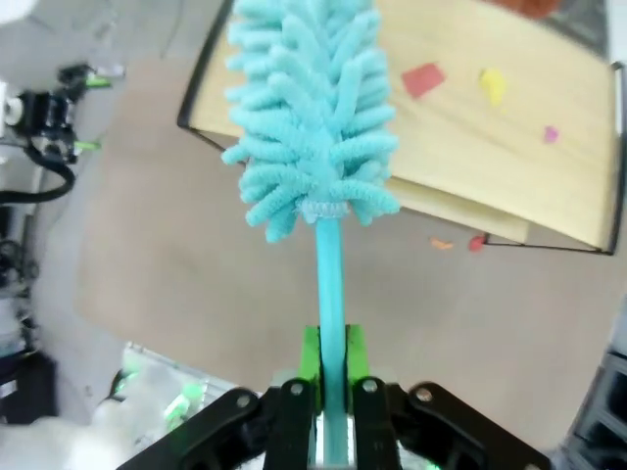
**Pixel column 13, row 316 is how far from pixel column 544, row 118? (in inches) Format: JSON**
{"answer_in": 99.3}

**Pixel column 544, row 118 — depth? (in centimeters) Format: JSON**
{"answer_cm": 25.4}

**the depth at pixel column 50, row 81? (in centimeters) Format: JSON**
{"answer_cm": 163.5}

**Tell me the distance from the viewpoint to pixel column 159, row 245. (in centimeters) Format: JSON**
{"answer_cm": 65.5}

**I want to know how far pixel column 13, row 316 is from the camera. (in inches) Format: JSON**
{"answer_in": 62.8}

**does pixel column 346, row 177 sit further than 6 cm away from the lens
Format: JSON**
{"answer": true}

